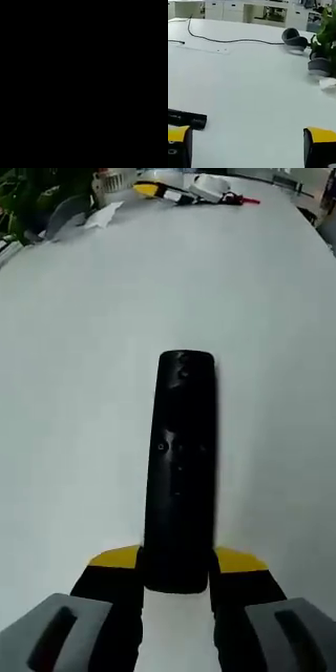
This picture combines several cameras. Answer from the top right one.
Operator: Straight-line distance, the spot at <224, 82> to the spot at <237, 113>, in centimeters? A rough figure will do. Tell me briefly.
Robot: The straight-line distance between the spot at <224, 82> and the spot at <237, 113> is 13 centimeters.
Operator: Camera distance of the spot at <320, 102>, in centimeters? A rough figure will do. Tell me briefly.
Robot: The spot at <320, 102> is at a depth of 42 centimeters.
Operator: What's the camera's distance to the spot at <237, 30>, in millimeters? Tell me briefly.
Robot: The spot at <237, 30> sits 940 millimeters from the camera.
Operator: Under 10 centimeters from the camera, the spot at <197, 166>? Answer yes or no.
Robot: no
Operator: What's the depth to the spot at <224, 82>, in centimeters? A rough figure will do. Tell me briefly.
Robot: From where the picture was taken, the spot at <224, 82> is about 47 centimeters away.
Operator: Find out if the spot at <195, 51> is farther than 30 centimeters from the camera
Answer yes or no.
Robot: yes
